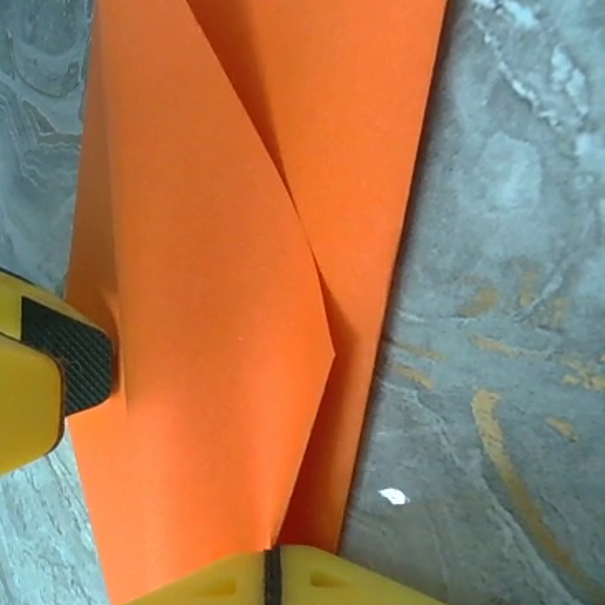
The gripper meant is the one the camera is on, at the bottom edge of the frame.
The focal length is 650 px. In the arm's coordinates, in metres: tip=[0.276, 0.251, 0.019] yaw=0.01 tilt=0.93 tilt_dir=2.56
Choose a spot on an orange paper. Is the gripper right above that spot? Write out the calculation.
Orange paper: pixel (261, 72)
Where the gripper would land: (309, 571)
Error right in the image ≈ 0.000 m
Error up in the image ≈ 0.075 m
Image right, in the arm's axes = (cos(yaw), sin(yaw)) = (cos(0.01), sin(0.01)) = (1.000, 0.010)
Image up, in the arm's axes = (-sin(yaw), cos(yaw)) = (-0.010, 1.000)
Move = error right · image right + error up · image up = 0.000 · (1.000, 0.010) + 0.075 · (-0.010, 1.000) = (-0.001, 0.075) m
Goal = tip + move = (0.276, 0.251) + (-0.001, 0.075) = (0.275, 0.326) m
Length of the move = √((-0.001)² + 0.075²) = 0.075 m
Lined up (within 0.02 m)? 0.075 ≥ 0.02, so no
